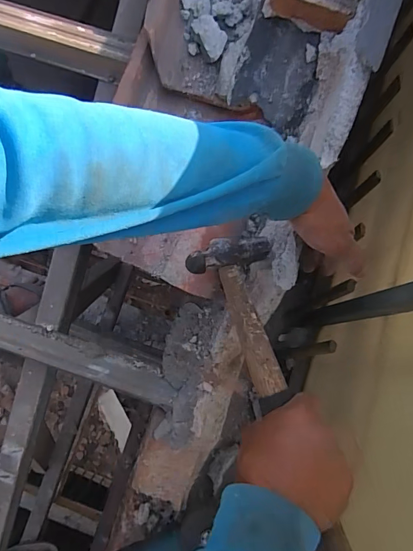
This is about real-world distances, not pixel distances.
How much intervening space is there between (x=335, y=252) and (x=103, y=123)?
22.8 centimetres

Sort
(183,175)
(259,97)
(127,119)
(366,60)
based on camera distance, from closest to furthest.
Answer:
(127,119)
(183,175)
(366,60)
(259,97)

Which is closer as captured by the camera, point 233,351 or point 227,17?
point 227,17

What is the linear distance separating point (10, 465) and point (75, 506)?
84.9 centimetres

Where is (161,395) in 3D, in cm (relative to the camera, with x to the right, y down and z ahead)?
(-6.9, 17.9, 56.5)

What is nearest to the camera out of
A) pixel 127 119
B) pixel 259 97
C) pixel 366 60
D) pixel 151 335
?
pixel 127 119

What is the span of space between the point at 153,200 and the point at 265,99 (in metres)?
0.257

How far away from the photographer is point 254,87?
0.444 metres

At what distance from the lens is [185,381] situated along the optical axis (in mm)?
562

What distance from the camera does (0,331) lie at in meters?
0.570

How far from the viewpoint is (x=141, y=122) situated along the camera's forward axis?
9.45 inches

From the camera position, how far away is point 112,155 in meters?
0.225

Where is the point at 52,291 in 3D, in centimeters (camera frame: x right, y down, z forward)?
(-24.7, 2.5, 59.2)

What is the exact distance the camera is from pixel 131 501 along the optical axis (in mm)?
765

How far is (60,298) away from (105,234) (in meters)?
0.385

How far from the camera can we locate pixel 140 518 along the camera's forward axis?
0.750 meters

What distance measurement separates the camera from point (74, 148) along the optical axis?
0.701ft

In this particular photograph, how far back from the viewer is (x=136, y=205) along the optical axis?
0.258 metres

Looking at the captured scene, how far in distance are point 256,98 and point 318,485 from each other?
39.1cm

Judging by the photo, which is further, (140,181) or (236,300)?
(236,300)

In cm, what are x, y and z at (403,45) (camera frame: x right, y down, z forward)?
(35.8, -42.4, 75.0)

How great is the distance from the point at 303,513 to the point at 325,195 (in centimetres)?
25.4

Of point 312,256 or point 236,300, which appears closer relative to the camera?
point 236,300
